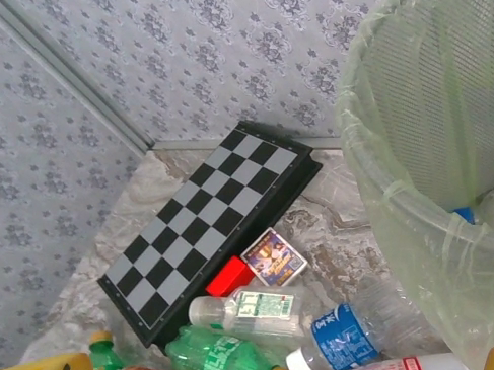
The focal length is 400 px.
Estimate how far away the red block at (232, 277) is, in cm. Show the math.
Physical size ≈ 5.6 cm
Edge pixels: (217, 296), (245, 264)
Size in pixels = √((245 − 217)² + (296 − 264)²) = 43 px
Depth = focal length × physical size ÷ size in pixels = 400 × 5.6 ÷ 43 = 52.1 cm
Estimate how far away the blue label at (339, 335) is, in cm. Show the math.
Physical size ≈ 5.8 cm
Edge pixels: (326, 314), (358, 365)
Size in pixels = √((358 − 326)² + (365 − 314)²) = 60 px
Depth = focal length × physical size ÷ size in pixels = 400 × 5.8 ÷ 60 = 38.7 cm
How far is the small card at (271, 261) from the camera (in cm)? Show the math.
Physical size ≈ 6.1 cm
Edge pixels: (257, 276), (289, 244)
Size in pixels = √((289 − 257)² + (276 − 244)²) = 45 px
Depth = focal length × physical size ÷ size in pixels = 400 × 6.1 ÷ 45 = 54.2 cm
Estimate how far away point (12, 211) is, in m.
0.691
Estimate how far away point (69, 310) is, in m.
0.681
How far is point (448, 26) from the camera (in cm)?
29.3
